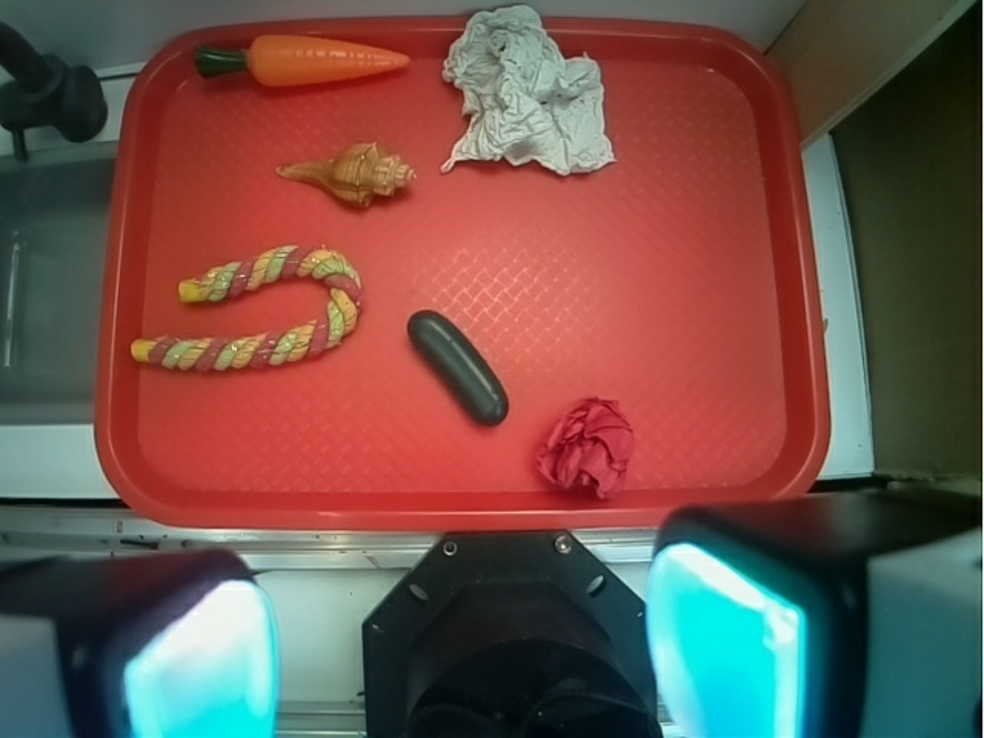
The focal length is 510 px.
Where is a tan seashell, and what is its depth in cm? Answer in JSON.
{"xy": [351, 174], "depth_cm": 26.7}
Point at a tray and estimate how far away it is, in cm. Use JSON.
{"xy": [694, 277], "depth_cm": 27.9}
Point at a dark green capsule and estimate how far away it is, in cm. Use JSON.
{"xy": [460, 366], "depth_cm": 25.8}
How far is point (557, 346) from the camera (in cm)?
27.5
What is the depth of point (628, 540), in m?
0.26
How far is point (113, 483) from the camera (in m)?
0.25
